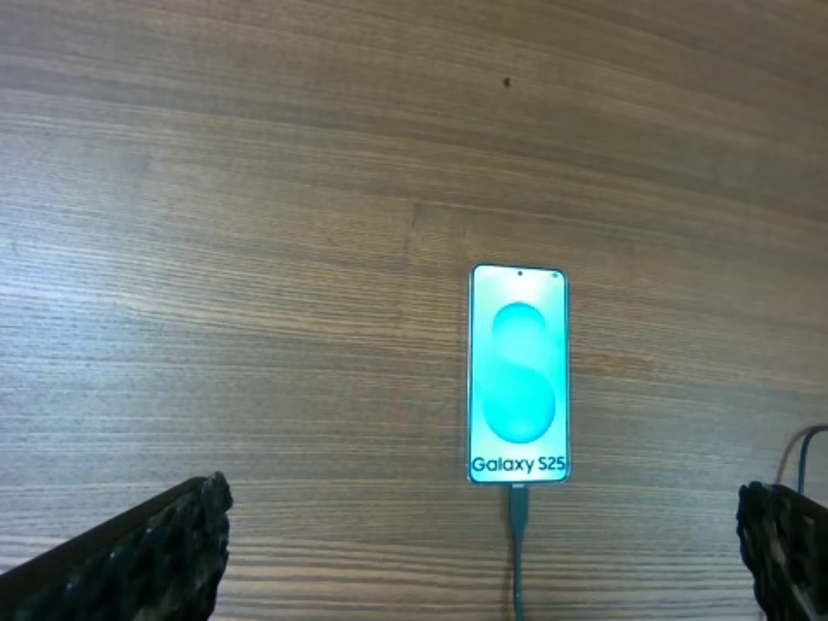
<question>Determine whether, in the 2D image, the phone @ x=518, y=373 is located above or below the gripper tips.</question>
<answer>In the 2D image, the phone @ x=518, y=373 is above the gripper tips.</answer>
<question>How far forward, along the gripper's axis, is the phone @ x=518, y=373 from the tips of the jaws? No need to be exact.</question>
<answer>That'd be 25 cm.</answer>
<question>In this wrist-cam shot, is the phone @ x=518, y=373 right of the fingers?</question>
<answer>Yep.</answer>
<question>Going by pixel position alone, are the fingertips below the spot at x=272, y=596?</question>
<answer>Nope.</answer>
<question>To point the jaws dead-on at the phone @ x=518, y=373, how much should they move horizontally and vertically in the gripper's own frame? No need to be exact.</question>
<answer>You'd move 2 cm right and 13 cm down.</answer>
